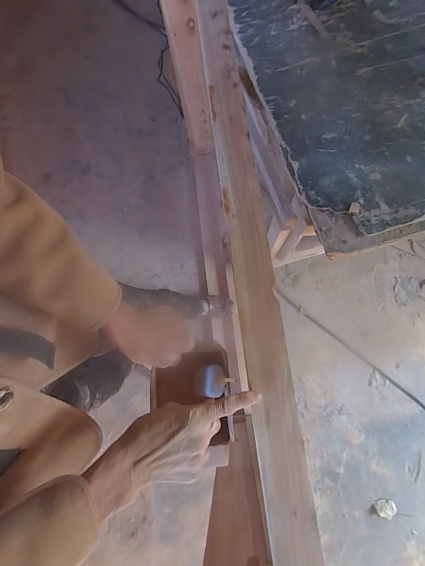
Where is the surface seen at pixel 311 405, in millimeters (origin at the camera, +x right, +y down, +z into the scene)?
(389, 478, 1140)

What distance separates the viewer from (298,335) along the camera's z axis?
1.172 m

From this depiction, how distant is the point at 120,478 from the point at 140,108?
1.705 meters

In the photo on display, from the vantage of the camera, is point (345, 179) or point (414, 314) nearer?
point (345, 179)

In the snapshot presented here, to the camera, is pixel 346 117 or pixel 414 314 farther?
pixel 414 314

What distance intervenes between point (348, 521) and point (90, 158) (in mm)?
1913

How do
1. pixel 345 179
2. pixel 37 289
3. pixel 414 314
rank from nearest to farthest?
1. pixel 37 289
2. pixel 345 179
3. pixel 414 314

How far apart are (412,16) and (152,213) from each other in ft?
3.673

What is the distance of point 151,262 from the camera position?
132.2cm

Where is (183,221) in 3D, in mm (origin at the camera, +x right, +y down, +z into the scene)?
(-140, -303, 1358)

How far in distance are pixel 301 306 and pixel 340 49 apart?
873 mm

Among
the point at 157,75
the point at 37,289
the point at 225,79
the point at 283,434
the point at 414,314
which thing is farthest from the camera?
the point at 157,75

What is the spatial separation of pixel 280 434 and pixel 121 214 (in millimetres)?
1290

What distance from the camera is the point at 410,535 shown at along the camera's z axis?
40.67 inches

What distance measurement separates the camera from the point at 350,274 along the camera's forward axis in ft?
4.033

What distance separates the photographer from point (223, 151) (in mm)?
447

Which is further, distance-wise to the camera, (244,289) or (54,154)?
(54,154)

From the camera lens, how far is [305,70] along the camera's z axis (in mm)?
654

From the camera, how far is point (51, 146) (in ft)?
4.846

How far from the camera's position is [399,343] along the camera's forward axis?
3.806ft

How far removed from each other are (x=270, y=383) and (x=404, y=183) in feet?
1.711

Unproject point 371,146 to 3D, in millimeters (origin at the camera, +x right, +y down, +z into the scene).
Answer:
(351, -302, 602)

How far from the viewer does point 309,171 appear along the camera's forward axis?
1.988ft
